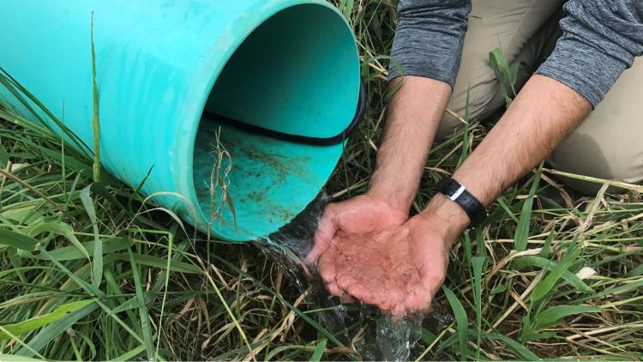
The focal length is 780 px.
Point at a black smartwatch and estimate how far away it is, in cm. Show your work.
Pixel: (463, 200)
Edge pixels: (441, 179), (483, 220)
Apparent size = sqrt((483 - 441)^2 + (220 - 179)^2) = 59 px
Real size: about 6.6 cm
Depth = focal length * real size / apparent size = 780 * 6.6 / 59 = 87.3 cm
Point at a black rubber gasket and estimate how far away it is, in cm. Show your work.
Pixel: (300, 137)
Edge pixels: (206, 113), (360, 122)
Apparent size = sqrt((360 - 206)^2 + (122 - 113)^2) = 154 px
Real size: about 18.7 cm
Depth = focal length * real size / apparent size = 780 * 18.7 / 154 = 94.7 cm
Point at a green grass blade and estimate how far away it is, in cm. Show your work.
Pixel: (95, 112)
Edge pixels: (92, 11), (97, 181)
Apparent size = sqrt((97 - 92)^2 + (181 - 11)^2) = 170 px
Real size: about 16.7 cm
Depth = focal length * real size / apparent size = 780 * 16.7 / 170 = 76.6 cm
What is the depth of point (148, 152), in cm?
75.2
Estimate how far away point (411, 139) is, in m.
0.964
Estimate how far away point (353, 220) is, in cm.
90.4
